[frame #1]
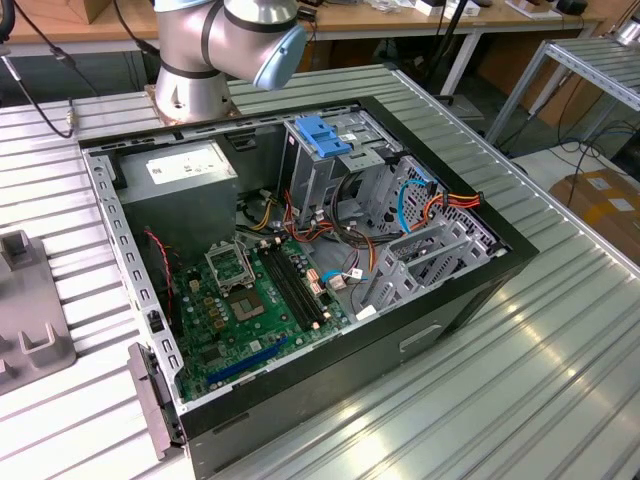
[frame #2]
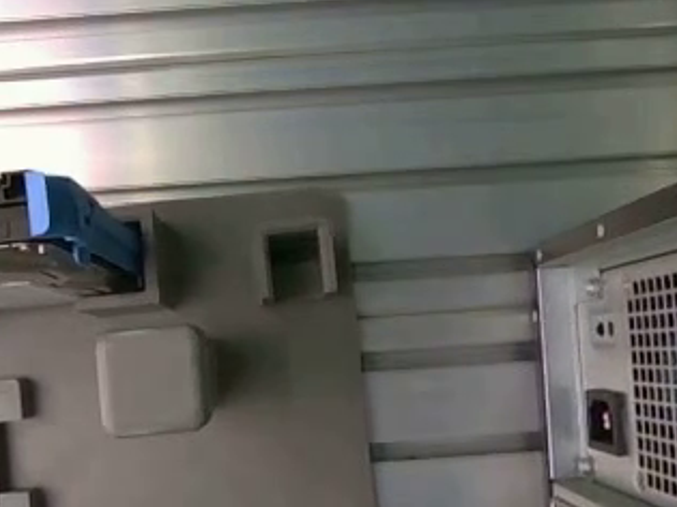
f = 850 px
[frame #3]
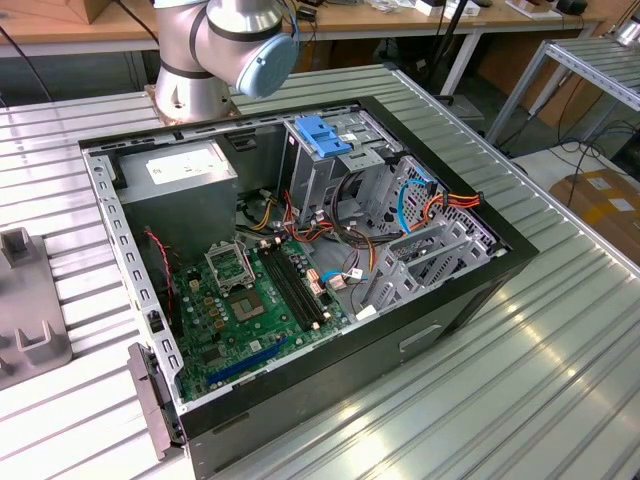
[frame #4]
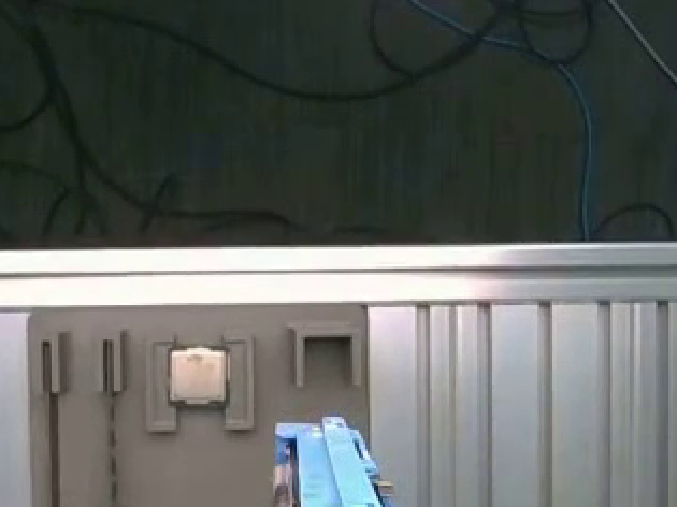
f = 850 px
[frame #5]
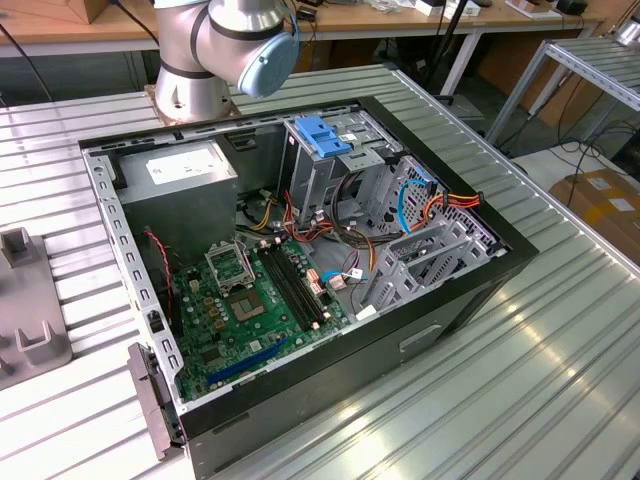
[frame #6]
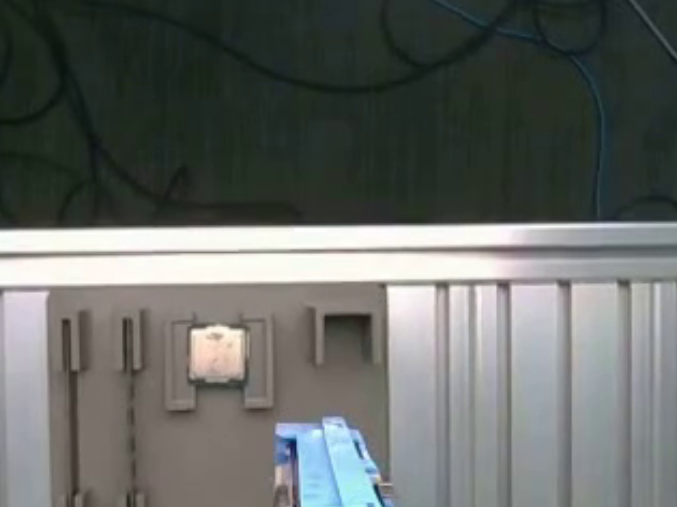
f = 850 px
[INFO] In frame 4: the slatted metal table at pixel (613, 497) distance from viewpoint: 55.3cm.
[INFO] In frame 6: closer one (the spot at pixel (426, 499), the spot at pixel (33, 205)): The spot at pixel (426, 499).
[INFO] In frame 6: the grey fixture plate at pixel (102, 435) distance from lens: 50.5cm.
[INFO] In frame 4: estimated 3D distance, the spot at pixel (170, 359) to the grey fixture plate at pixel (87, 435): 7.0cm.
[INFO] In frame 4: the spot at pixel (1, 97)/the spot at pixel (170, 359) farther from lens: The spot at pixel (1, 97).
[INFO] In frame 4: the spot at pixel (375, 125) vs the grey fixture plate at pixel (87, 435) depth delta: 90.6cm.
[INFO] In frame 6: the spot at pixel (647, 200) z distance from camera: 145.6cm.
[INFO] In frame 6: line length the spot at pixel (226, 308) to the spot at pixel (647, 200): 111.2cm.
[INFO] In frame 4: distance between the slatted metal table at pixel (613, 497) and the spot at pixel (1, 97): 113.5cm.
